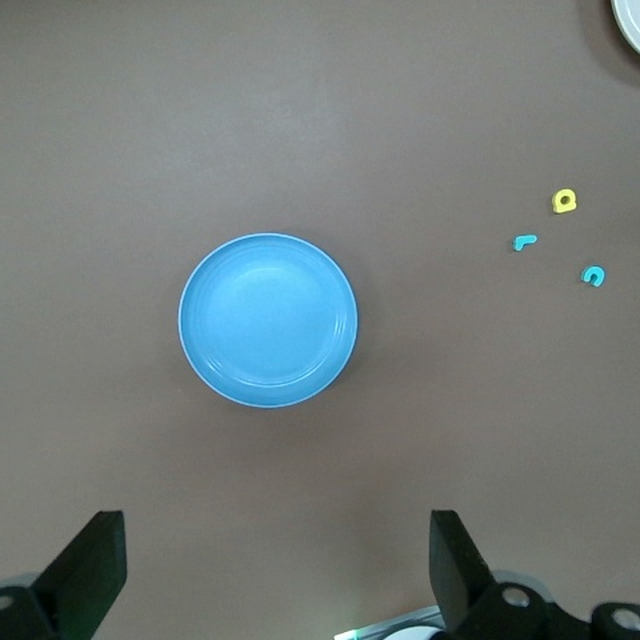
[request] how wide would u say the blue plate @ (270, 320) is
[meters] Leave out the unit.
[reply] 0.199
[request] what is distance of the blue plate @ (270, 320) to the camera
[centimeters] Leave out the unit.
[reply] 59.1
